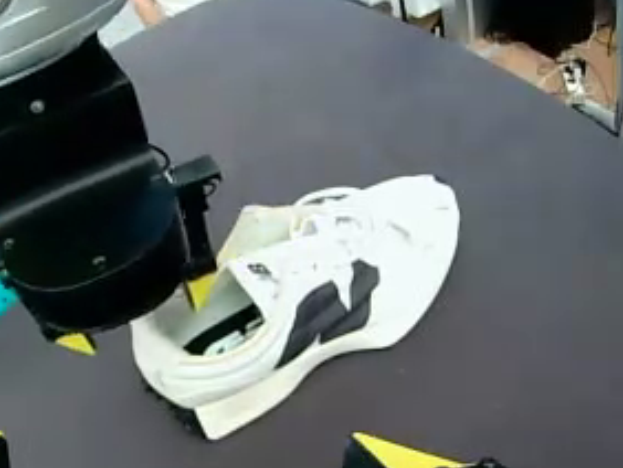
I'm trying to figure out if point <206, 111> or point <69, 358> is closer to the camera. Which?
point <69, 358>
So how far is point <248, 56> from point <493, 250> (centimeters)?
52.4 cm
Is point <389, 20> or is point <268, 164> the farther one from the camera?
point <389, 20>
Report the point-to-point distance between point <389, 20> and point <69, 358>. Measure in centimeters.
70.1 cm
Which is at less depth: point <248, 56> or point <493, 250>?
point <493, 250>
